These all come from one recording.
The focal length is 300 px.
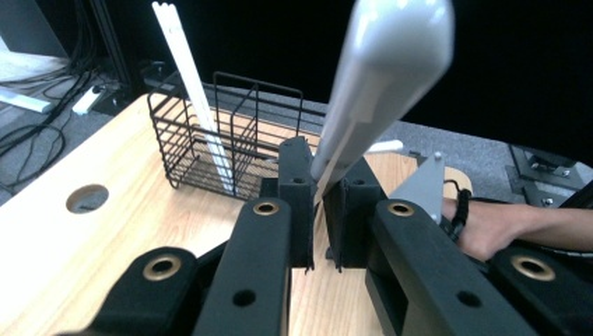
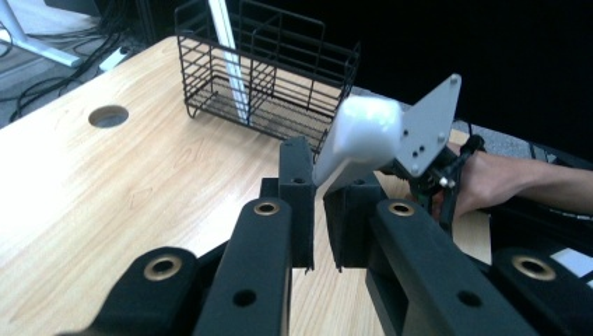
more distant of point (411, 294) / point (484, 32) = point (484, 32)
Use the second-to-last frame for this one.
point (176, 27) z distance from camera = 0.36 m
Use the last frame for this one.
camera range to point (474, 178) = 0.33 m
